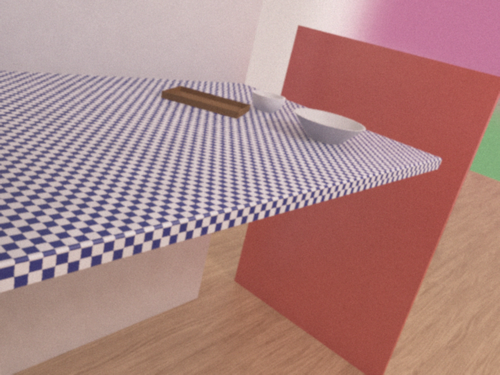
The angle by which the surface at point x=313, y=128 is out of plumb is 43 degrees.
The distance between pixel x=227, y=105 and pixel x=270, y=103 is 4.2 in.
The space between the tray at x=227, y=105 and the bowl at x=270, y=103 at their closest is 1.0 in.
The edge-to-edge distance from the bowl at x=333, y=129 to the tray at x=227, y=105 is 4.8 in.
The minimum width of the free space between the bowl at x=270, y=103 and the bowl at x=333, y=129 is 3.7 in.
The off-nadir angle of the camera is 69 degrees.
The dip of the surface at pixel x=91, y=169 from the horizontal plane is 0 degrees.
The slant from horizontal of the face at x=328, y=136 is 46 degrees.
